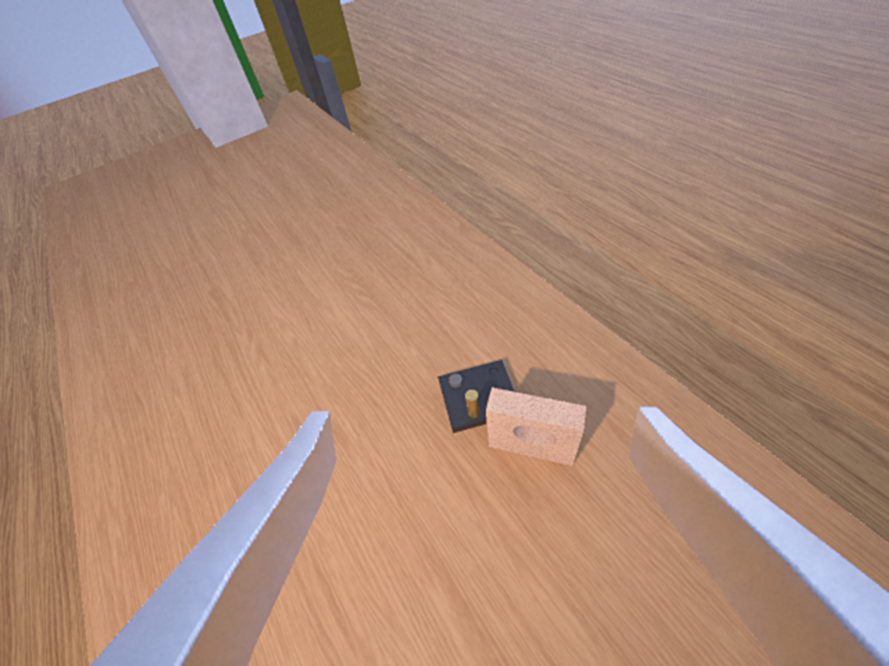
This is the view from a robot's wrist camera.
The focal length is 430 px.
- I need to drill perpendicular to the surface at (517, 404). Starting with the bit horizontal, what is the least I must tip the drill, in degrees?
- 90°
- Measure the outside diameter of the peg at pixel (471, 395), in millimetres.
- 15 mm
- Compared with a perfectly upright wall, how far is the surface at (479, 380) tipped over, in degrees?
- 90°
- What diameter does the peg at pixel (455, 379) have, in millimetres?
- 18 mm
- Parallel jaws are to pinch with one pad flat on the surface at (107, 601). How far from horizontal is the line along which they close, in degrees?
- 90°
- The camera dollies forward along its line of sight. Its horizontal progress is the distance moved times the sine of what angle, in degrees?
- 39°
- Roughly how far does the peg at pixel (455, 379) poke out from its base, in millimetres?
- 7 mm
